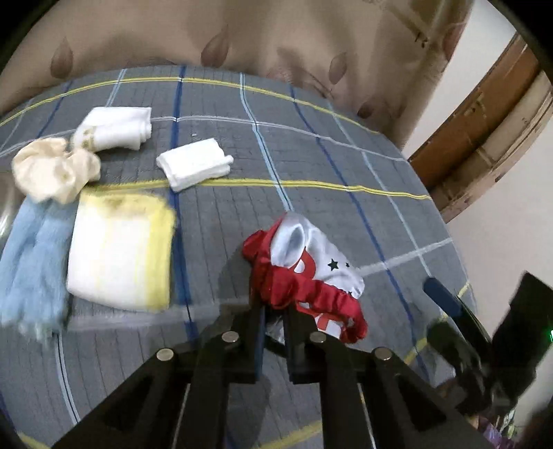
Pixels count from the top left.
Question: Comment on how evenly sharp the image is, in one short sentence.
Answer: The middle of the image is fairly sharp, while the edges are blurred.

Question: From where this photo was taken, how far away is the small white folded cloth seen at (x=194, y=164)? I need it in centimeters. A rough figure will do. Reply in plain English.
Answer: Its depth is about 17 centimetres.

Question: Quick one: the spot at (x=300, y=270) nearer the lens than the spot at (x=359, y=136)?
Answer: yes

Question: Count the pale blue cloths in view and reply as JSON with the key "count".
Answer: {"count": 1}

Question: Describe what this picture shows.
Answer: A dark gripper reaches over a grey plaid cover toward a bunched red and white cloth, with several pale cloths lying to the left.

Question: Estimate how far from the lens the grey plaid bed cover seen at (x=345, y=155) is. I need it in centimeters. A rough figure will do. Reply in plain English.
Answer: Roughly 31 centimetres.

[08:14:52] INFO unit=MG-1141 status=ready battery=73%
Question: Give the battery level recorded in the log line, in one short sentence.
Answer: The battery level is 73%.

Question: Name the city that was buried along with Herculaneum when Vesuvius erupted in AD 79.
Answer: Pompeii

